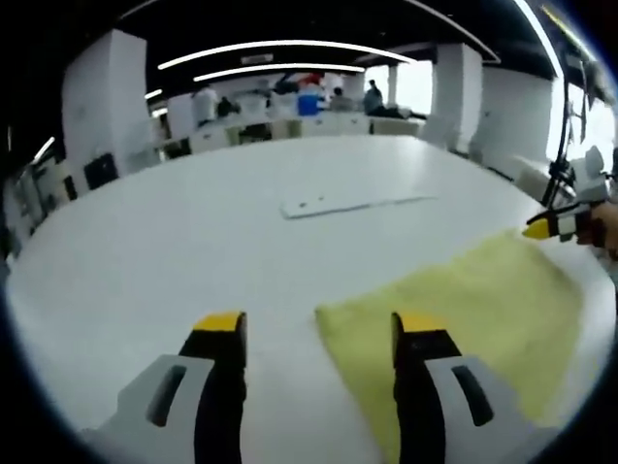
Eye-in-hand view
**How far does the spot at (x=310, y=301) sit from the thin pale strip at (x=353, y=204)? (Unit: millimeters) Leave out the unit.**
185

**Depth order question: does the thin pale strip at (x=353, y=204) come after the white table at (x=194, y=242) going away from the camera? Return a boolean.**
True

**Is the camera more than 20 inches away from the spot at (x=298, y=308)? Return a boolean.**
False

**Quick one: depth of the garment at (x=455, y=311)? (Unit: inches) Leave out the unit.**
5.7

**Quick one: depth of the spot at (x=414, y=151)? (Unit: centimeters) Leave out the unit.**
63.4

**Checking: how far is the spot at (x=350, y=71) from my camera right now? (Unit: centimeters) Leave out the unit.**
509.5

